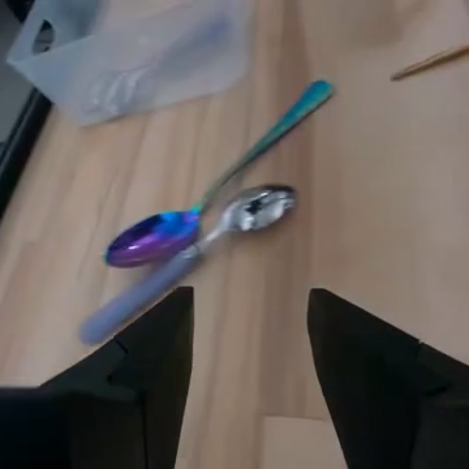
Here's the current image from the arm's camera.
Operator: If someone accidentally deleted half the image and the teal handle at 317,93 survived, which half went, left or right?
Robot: left
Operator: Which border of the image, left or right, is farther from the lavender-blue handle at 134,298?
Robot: right
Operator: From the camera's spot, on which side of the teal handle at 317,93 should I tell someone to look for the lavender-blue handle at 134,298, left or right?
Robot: left
